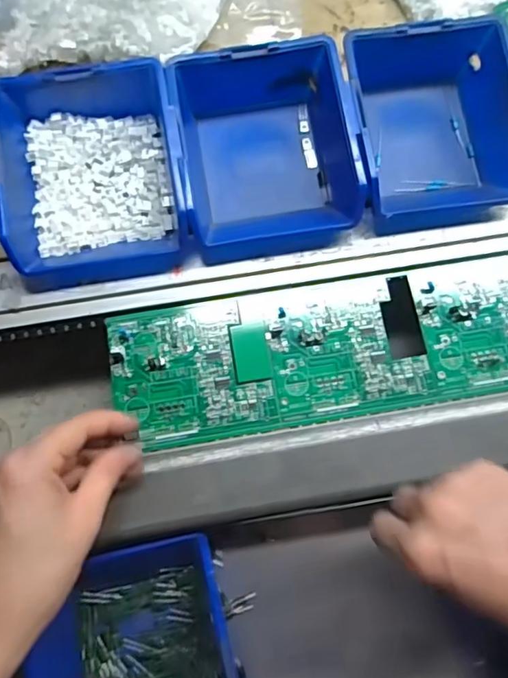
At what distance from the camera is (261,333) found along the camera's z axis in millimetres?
389

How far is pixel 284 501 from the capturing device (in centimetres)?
35.8

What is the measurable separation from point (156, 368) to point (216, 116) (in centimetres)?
19.6

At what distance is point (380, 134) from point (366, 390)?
0.195 m

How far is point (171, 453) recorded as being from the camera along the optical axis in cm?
37.0

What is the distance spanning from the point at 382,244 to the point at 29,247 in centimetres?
24.8

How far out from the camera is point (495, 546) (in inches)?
10.57

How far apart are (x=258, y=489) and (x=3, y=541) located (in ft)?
0.486

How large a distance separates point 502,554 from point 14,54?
445 millimetres

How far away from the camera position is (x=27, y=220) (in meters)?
0.378

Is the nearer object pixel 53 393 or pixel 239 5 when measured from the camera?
pixel 239 5

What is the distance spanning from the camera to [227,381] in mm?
384

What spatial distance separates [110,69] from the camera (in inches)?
13.90

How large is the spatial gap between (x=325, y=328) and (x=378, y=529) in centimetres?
13.8

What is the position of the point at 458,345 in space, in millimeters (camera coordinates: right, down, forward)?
(144, 4, 389)

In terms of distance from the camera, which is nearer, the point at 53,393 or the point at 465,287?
the point at 465,287

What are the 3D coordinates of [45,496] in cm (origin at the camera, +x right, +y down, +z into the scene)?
(-10.5, 7.8, 28.6)

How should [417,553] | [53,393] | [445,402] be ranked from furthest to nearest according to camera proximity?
[53,393] → [445,402] → [417,553]

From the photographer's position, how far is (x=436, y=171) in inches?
16.52

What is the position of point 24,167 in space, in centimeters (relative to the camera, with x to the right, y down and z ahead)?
(-16.4, -12.3, 38.3)

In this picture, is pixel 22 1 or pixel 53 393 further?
pixel 53 393

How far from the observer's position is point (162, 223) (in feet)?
1.293

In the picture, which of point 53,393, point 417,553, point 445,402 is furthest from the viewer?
point 53,393
